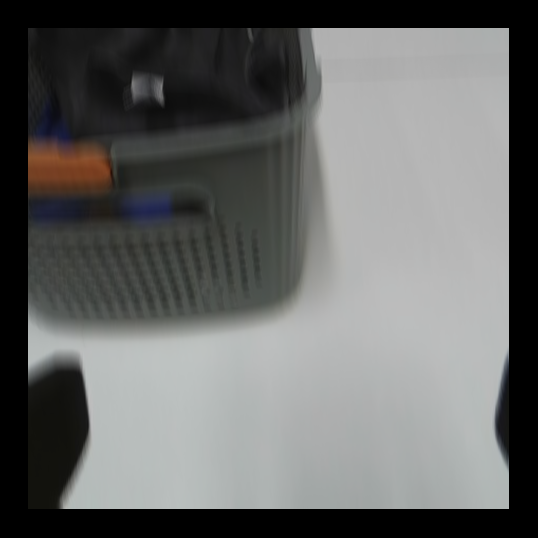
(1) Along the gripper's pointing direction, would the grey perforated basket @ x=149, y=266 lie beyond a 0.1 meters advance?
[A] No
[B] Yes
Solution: [B] Yes
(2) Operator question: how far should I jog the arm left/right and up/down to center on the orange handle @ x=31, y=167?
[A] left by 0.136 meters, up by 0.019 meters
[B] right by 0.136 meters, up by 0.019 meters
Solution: [A] left by 0.136 meters, up by 0.019 meters
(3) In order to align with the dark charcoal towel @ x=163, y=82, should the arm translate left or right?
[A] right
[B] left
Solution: [B] left
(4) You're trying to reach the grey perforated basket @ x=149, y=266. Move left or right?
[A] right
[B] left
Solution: [B] left
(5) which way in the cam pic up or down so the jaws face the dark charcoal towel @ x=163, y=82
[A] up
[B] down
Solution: [A] up
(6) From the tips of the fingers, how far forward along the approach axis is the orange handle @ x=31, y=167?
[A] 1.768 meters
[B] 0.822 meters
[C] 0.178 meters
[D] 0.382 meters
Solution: [C] 0.178 meters
